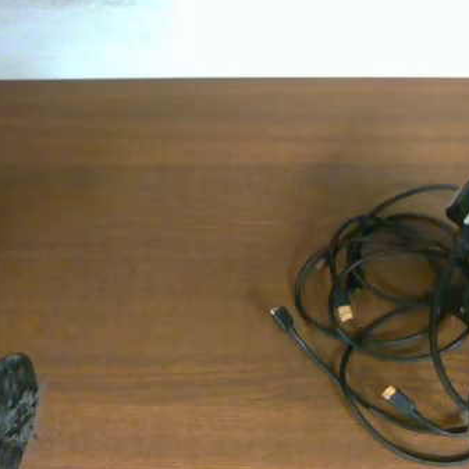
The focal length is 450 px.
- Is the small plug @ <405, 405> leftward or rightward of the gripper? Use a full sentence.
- To reach the small plug @ <405, 405>, the hand has to go right.
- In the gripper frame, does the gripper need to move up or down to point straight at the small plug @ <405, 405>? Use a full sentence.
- In the gripper frame, the vertical direction toward the small plug @ <405, 405> is down.
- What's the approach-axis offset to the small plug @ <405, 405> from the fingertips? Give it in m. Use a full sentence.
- The forward offset of the small plug @ <405, 405> from the gripper's fingertips along the gripper's axis is 0.227 meters.
